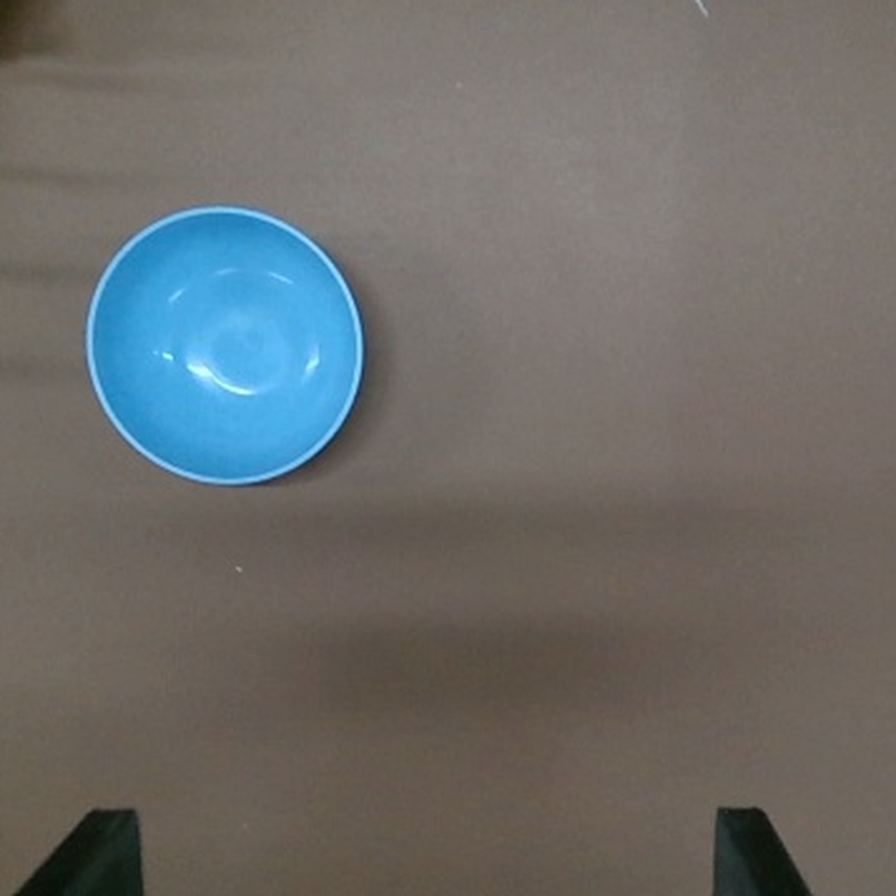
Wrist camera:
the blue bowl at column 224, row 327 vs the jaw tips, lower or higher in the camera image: higher
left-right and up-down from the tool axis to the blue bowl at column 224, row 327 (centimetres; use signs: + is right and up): -13, 10
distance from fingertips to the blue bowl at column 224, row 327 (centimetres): 39
